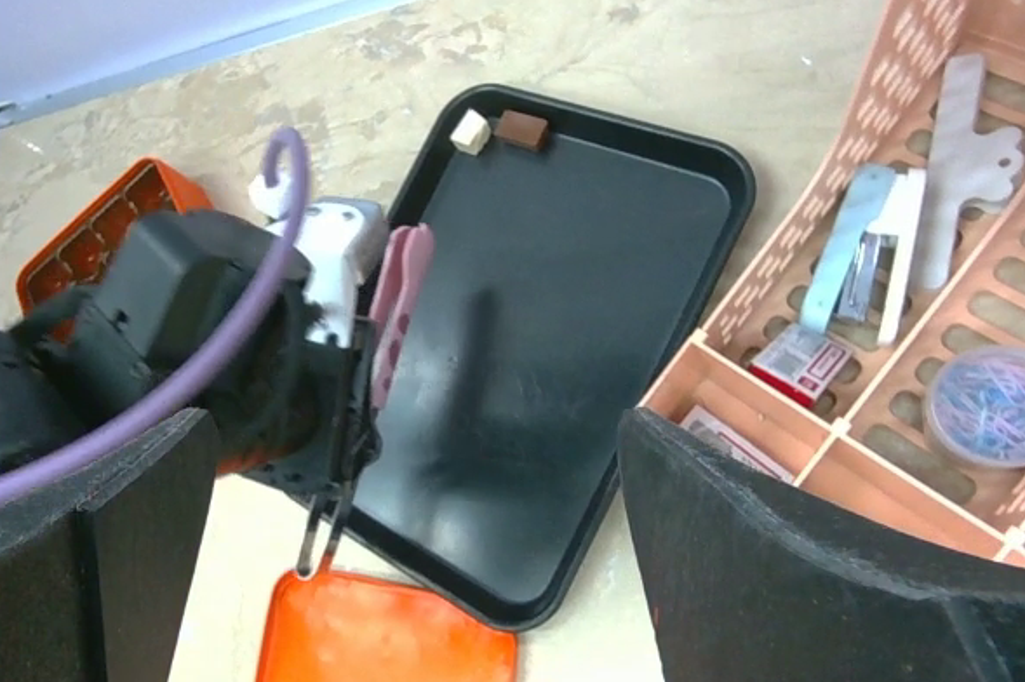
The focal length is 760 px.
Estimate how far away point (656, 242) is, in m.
0.51
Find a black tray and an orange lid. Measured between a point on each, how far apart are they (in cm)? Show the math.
Black tray: pixel (585, 230), depth ≈ 53.3 cm
Orange lid: pixel (385, 674), depth ≈ 50.8 cm
Offset in the image plane ≈ 33.4 cm
Depth offset = 53.3 - 50.8 = 2.5 cm
Straight-line distance = sqrt(offset in the image plane^2 + depth offset^2) = sqrt(33.4^2 + 2.5^2) = 33.5 cm
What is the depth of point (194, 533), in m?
0.14
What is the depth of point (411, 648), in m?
0.51
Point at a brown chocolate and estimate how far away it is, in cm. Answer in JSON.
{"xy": [519, 126], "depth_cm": 55.6}
